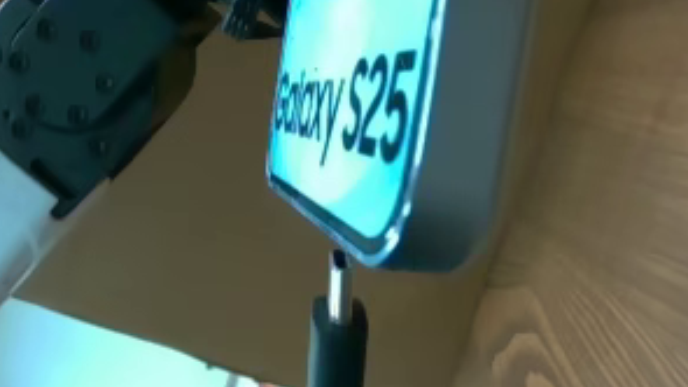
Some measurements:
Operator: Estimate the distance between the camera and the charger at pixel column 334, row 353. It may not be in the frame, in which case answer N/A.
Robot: ~90 mm
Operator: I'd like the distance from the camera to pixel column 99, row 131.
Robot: ~248 mm
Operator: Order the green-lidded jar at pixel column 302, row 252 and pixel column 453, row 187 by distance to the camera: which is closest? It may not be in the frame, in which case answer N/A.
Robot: N/A
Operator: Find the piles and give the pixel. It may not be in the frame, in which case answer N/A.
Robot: N/A
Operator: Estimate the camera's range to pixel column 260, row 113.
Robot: ~808 mm
